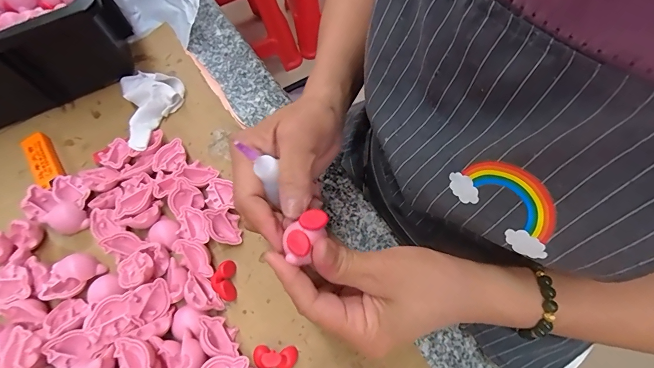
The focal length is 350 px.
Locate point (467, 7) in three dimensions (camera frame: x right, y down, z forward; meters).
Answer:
(0.074, -0.092, 0.181)

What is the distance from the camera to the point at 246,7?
1.69 metres

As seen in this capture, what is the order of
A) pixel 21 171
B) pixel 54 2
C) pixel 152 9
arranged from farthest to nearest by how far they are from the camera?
1. pixel 152 9
2. pixel 54 2
3. pixel 21 171

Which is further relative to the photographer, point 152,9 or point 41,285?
point 152,9

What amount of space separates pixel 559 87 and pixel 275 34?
1352 mm

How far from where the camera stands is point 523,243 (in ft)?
0.62

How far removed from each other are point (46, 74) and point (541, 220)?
44.5 centimetres

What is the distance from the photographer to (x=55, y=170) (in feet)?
1.12

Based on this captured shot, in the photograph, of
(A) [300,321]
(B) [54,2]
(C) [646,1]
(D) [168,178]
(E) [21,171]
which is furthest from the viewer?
(B) [54,2]

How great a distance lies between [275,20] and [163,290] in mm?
1276

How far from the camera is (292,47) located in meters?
1.47

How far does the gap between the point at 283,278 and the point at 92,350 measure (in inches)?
6.97

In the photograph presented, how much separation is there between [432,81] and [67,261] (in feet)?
1.01

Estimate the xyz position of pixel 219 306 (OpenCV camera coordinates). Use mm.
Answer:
(-83, 95, 270)

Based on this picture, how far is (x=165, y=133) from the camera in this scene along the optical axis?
358 mm

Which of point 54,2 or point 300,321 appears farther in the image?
point 54,2

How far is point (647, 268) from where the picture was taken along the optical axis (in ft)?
0.53

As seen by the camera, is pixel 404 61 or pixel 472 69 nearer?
pixel 472 69

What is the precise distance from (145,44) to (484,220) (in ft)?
1.43

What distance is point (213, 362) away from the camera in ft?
0.77

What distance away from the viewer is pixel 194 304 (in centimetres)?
25.6

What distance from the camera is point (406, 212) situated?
13.13 inches

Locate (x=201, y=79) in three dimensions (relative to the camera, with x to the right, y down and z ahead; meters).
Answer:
(-0.142, -0.118, 0.400)
